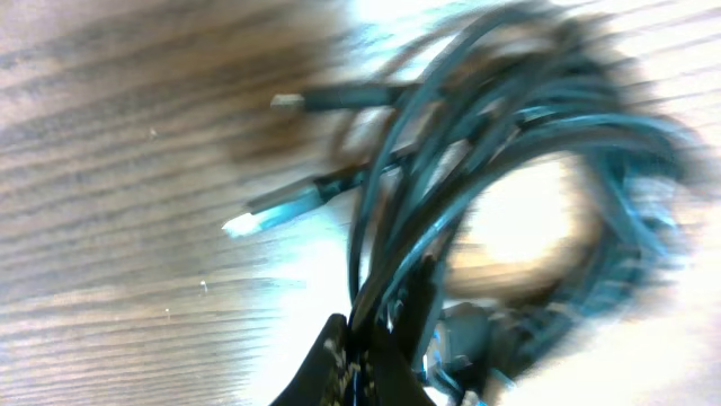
Prompt: distance from the spot at (628, 109) to the spot at (312, 264) in cm?
Response: 12.8 cm

Prompt: the depth at the spot at (621, 114) in cm?
Response: 12.7 cm

Prompt: What distance is there between the spot at (621, 114) and the spot at (87, 256) in cm?
Response: 19.6 cm

Prompt: What depth would a depth sensor at the camera report for the spot at (230, 289) in cm?
Response: 14.2 cm

Prompt: For this image, determine the depth of the spot at (312, 264). Measure in cm.
Response: 14.2 cm

Prompt: How far does the camera sit from the spot at (106, 306) in cm?
Response: 13.9 cm

Prompt: Let me know the depth of the spot at (623, 129). Measure in cm.
Response: 12.9 cm

Prompt: Tell me how far it is between the spot at (230, 289) and the spot at (623, 129). Measure in cm.
Response: 15.7 cm

